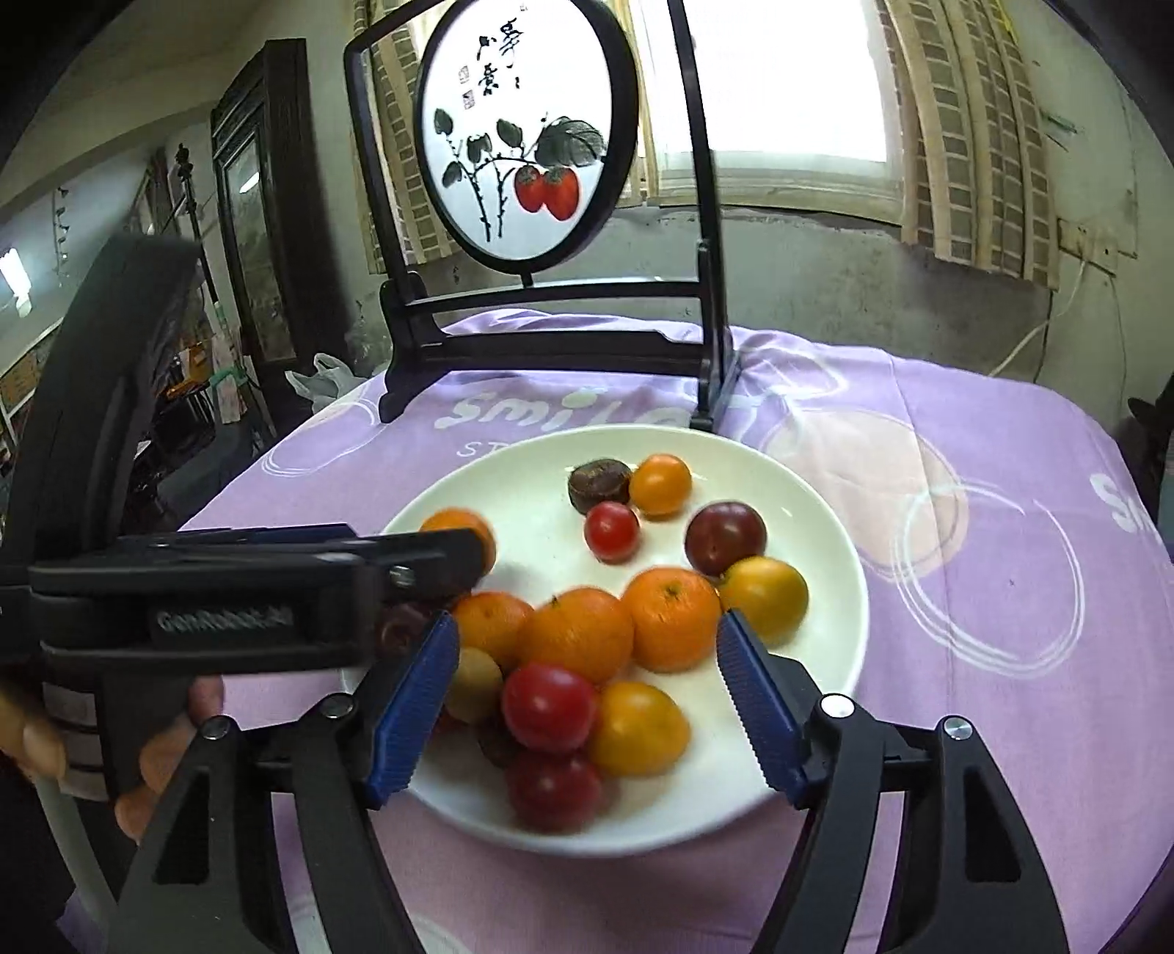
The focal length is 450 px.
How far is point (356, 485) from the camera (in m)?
0.35
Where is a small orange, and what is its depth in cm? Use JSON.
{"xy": [491, 621], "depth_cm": 18.0}
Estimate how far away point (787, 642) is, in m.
0.18
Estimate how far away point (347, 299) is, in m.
1.33
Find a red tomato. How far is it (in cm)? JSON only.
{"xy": [548, 704], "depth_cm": 12.4}
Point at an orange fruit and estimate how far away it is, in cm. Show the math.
Pixel: (674, 607)
Endpoints: (664, 567), (685, 669)
Size in the image = √((685 − 664)² + (669 − 567)²) = 104 px
Actual size ≈ 4.3 cm
Depth = focal length × actual size ÷ size in the image = 450 × 4.3 ÷ 104 = 18.6 cm
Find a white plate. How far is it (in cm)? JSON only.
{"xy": [515, 488], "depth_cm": 29.4}
